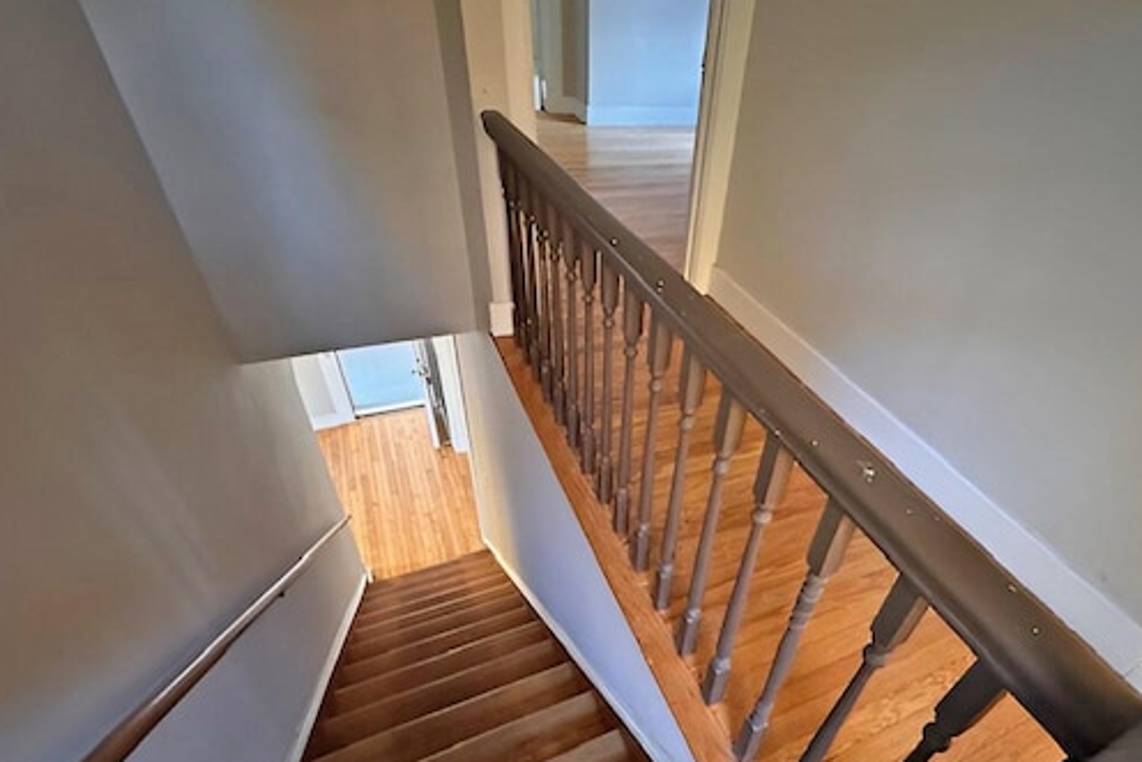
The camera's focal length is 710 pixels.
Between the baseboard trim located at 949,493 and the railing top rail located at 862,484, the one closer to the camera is the railing top rail.
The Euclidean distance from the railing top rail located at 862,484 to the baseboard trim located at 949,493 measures 1.41 m.
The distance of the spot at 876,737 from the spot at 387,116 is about 2.76 m.
